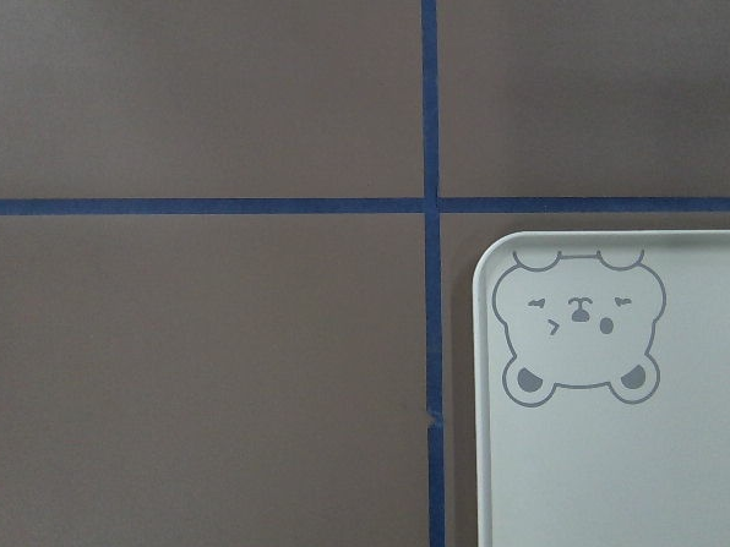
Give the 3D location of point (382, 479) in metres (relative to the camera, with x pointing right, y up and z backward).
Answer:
(0.011, -0.129, -0.355)

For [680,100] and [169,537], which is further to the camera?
[680,100]

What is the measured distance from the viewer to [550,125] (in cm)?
37.0

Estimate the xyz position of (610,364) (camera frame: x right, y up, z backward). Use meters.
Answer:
(0.157, -0.058, -0.365)

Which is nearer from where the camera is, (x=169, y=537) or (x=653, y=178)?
(x=169, y=537)

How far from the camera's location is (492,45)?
0.371 m

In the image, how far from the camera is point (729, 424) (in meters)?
0.367

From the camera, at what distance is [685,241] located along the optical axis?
1.213 feet

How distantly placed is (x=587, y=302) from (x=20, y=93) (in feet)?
1.251

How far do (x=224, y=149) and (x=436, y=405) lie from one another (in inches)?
8.25

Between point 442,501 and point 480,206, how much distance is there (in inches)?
7.40

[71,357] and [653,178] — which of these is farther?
[653,178]

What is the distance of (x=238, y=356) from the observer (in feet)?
1.162

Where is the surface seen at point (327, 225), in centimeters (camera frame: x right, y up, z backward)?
(-2.4, 3.0, -36.0)

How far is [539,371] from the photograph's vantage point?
1.189 feet

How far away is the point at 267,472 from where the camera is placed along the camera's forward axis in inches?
13.86

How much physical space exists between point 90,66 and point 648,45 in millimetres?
360

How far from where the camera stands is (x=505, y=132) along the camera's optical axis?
1.210 ft

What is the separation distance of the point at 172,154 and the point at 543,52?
0.811 feet

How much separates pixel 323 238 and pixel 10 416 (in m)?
0.222

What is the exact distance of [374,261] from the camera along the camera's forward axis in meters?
0.361
